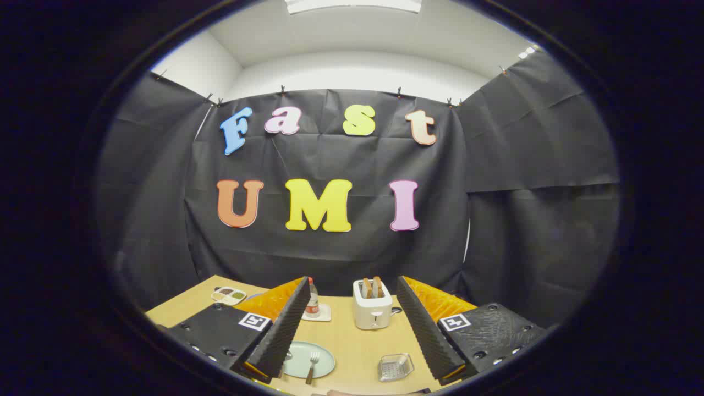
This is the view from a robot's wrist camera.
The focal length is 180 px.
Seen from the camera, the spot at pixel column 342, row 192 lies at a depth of 35.1 inches.
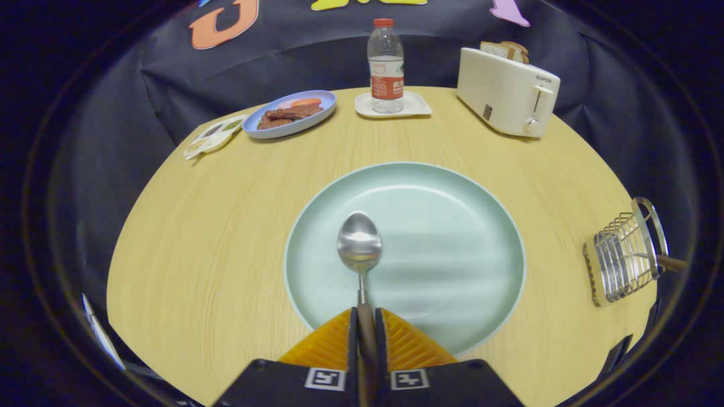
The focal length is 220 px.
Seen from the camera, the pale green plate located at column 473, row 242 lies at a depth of 7.1 inches.
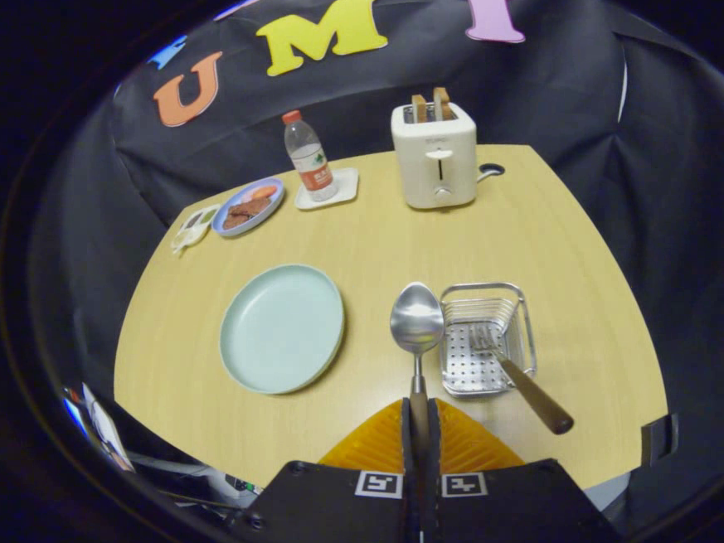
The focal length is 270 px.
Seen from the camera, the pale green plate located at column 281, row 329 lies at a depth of 14.0 inches.
